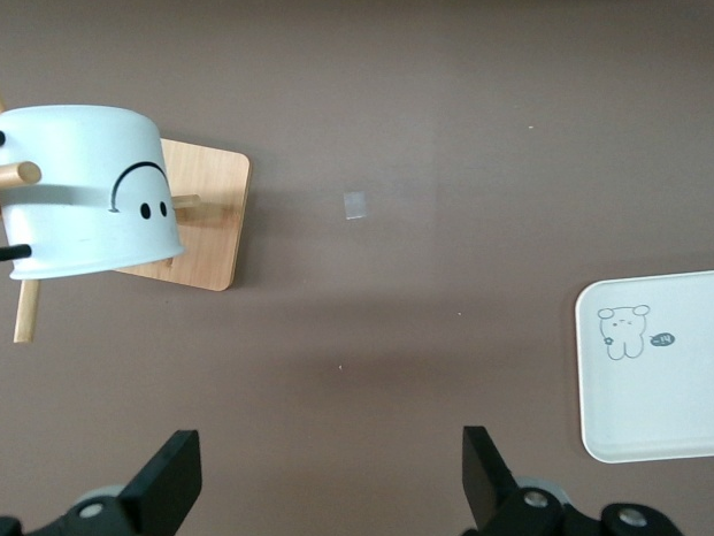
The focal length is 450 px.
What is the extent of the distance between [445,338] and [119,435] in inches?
16.52

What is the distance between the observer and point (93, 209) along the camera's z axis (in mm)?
242

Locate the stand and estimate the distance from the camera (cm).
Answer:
(214, 236), 51.9 cm

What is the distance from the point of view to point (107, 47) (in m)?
0.51

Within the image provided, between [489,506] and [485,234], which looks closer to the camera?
[489,506]

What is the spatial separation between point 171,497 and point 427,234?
16.69 inches

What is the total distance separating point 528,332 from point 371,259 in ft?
0.67

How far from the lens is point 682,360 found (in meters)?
0.52

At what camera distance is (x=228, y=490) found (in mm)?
552

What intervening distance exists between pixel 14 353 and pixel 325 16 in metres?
0.55

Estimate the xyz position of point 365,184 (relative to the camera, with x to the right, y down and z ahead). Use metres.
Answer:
(0.009, -0.096, 0.514)

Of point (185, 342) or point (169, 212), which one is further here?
point (185, 342)

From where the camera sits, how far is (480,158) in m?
0.51

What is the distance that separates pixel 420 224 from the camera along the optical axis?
515mm

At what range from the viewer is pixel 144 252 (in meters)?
0.26

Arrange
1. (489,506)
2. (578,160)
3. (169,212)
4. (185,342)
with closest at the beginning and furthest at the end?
(489,506) < (169,212) < (578,160) < (185,342)

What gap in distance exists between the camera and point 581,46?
1.609ft

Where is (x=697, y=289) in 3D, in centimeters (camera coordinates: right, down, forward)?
(39.5, 2.5, 50.8)
